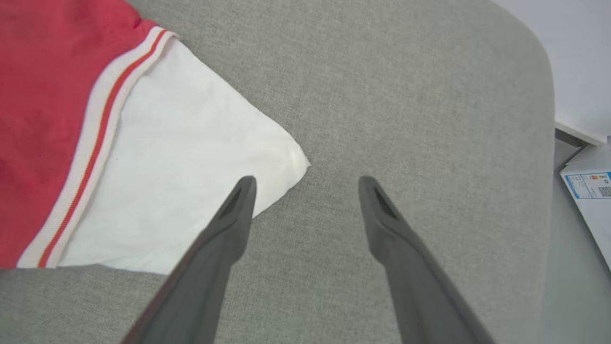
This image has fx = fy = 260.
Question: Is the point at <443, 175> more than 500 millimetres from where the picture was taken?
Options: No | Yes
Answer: No

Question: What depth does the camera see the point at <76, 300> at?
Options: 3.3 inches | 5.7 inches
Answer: 5.7 inches

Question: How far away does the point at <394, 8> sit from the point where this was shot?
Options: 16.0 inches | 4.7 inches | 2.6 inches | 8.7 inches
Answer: 8.7 inches

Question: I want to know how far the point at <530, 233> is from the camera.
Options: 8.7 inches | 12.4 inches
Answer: 8.7 inches

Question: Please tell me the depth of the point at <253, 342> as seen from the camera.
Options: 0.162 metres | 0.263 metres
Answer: 0.162 metres

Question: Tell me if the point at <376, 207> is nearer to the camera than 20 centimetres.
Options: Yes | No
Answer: Yes

